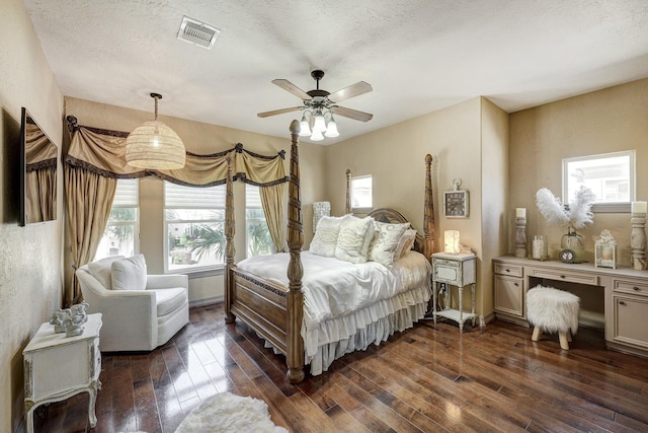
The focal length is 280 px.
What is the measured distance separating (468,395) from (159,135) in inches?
140

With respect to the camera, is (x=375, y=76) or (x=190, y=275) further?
(x=190, y=275)

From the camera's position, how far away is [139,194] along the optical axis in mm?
3852

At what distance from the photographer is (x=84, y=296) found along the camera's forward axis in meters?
2.72

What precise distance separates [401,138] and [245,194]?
106 inches

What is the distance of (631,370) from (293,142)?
3.56 meters

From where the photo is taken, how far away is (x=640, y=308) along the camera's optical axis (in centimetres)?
261

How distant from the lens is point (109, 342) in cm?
276

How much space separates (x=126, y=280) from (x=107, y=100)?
89.9 inches

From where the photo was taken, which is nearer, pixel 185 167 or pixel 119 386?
pixel 119 386

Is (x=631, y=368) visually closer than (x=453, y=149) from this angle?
Yes

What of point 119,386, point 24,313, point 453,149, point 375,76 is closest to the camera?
point 24,313

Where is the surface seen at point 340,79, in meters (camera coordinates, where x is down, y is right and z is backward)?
(-1.43, 0.17, -2.91)

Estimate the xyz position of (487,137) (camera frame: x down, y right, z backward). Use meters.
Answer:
(-0.99, 2.04, -3.47)

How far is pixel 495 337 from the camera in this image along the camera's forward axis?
3.14 m

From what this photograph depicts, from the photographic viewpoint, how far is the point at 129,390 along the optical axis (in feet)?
7.32

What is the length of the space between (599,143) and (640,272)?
1.47 metres

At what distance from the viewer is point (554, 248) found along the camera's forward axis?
11.6ft

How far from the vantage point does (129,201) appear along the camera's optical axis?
3.80 meters

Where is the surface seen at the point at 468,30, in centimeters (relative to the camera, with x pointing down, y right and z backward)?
(-143, 111, -214)

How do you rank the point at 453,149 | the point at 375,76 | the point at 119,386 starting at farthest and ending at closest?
the point at 453,149 > the point at 375,76 > the point at 119,386

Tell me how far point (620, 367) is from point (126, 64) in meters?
5.31

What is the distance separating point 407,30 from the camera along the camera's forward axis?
7.04 feet
